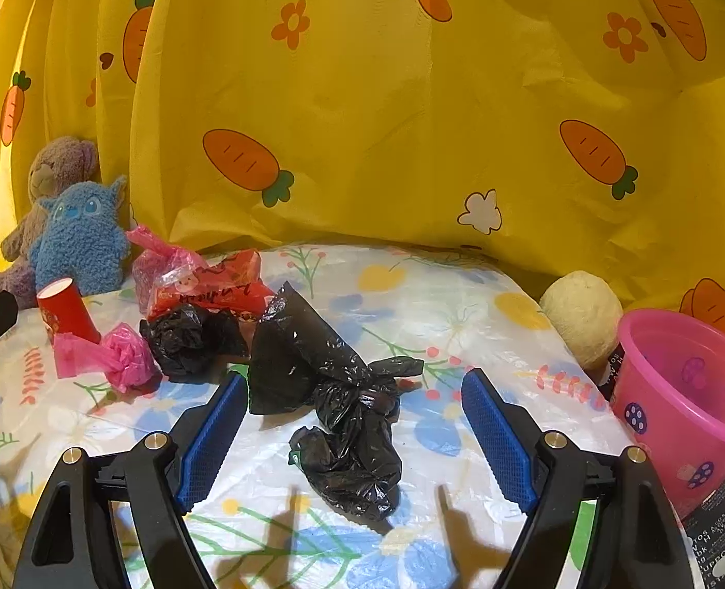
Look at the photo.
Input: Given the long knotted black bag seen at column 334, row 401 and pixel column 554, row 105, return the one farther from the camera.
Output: pixel column 554, row 105
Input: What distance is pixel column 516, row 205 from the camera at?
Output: 15.4 inches
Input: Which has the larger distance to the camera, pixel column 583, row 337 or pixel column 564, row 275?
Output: pixel column 564, row 275
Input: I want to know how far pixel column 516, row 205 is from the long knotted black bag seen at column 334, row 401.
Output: 14.0 inches
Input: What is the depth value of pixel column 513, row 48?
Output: 13.0 inches
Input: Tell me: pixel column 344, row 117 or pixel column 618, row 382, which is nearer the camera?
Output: pixel column 618, row 382
